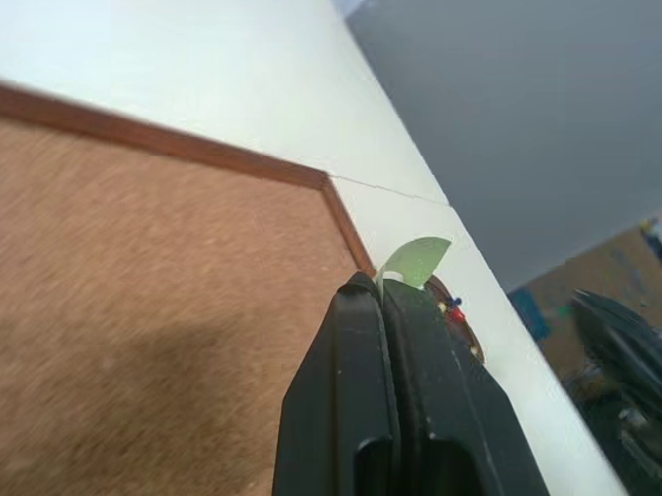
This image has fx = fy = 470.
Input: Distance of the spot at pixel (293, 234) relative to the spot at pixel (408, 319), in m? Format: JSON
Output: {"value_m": 0.20}
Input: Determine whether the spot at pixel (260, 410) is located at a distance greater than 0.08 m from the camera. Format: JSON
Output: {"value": true}
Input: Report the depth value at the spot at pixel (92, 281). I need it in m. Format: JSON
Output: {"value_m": 0.16}
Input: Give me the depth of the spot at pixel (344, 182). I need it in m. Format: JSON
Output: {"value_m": 0.38}
